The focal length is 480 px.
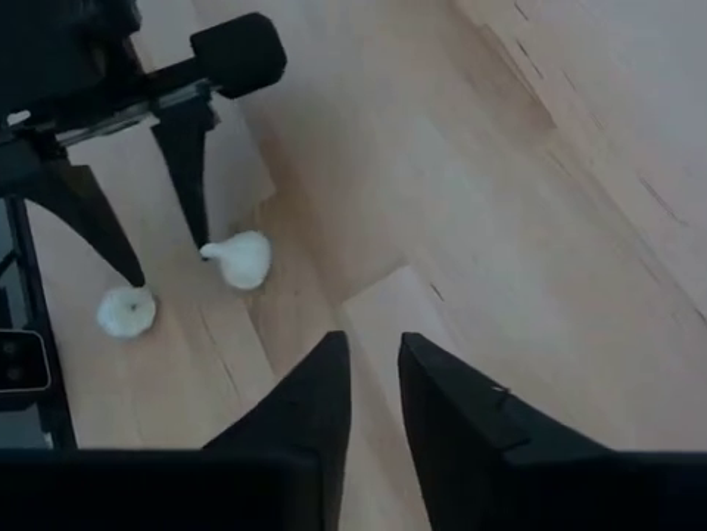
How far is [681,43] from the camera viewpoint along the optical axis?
0.22 meters

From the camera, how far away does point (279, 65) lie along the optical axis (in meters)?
0.22

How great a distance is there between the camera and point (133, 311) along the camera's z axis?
0.913ft

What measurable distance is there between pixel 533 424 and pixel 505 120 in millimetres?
203

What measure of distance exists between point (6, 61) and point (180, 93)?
7.2 cm

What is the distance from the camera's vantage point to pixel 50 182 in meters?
0.21

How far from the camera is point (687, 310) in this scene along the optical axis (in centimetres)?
19.6

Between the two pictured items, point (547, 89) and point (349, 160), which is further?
point (349, 160)

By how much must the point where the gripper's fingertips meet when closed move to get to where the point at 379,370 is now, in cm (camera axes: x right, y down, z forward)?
(0.7, 3.2, 12.7)

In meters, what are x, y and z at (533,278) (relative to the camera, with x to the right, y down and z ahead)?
(0.081, 0.006, 0.220)

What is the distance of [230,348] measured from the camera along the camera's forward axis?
27.0cm

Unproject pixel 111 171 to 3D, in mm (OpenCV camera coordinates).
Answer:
(-175, -67, 337)

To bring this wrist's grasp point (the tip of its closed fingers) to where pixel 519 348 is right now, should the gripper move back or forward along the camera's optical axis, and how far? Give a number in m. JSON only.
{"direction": "forward", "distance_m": 0.106}

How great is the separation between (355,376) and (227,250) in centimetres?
9.7

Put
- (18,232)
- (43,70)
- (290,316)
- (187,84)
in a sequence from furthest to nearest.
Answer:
(18,232) > (290,316) > (187,84) > (43,70)

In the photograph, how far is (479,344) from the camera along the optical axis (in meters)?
0.22

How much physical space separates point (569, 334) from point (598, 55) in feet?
0.43

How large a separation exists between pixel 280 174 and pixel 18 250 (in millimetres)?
230

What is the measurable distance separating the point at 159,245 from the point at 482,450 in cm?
28.4

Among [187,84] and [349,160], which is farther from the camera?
[349,160]

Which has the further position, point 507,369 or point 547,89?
point 547,89

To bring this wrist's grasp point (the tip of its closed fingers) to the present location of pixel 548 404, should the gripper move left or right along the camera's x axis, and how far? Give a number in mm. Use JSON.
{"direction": "right", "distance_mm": 77}

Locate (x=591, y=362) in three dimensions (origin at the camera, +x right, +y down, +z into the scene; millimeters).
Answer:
(100, 41, 205)

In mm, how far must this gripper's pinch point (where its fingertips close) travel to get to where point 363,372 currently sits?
134

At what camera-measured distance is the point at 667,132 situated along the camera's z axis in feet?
0.70

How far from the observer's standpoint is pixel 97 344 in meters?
0.31

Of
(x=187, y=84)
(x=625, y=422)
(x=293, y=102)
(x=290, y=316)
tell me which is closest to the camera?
(x=625, y=422)
